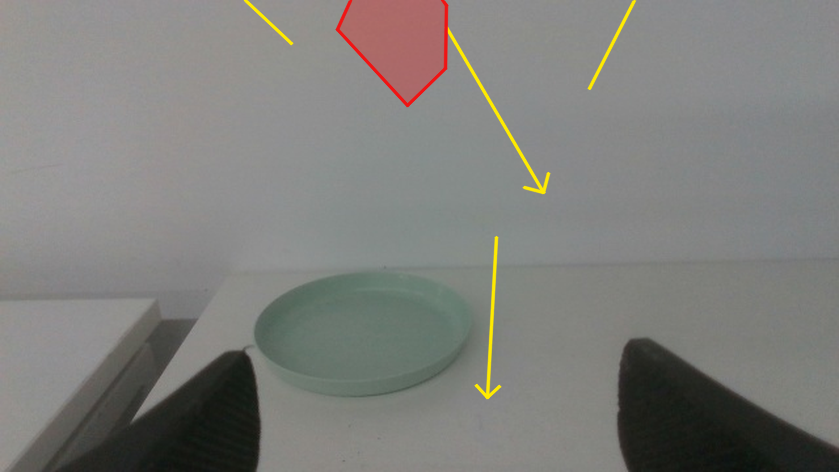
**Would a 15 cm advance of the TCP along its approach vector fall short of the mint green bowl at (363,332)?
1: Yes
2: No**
1

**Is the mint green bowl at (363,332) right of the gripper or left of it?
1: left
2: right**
1

